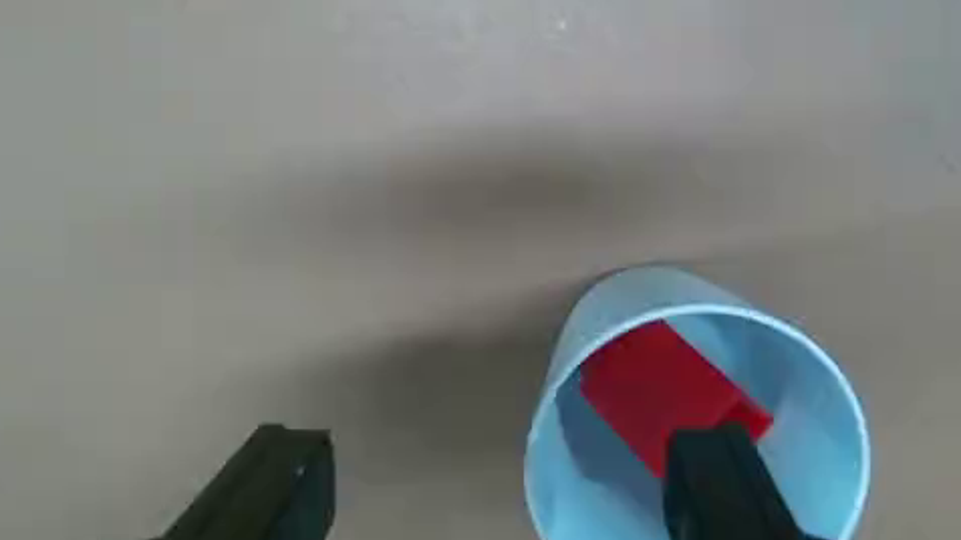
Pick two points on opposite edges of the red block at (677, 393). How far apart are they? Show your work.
Actual size: about 2.9 cm
Edges: (629, 442), (707, 364)
Apparent size = sqrt((707 - 629)^2 + (442 - 364)^2) = 110 px
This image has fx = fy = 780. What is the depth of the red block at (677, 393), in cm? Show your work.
Depth = focal length * actual size / apparent size = 780 * 2.9 / 110 = 20.6 cm
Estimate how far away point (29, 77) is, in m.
0.234
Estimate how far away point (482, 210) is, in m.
0.244
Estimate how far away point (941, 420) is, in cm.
25.9
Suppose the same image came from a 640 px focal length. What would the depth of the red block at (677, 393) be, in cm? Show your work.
Depth = focal length * actual size / apparent size = 640 * 2.9 / 110 = 16.9 cm
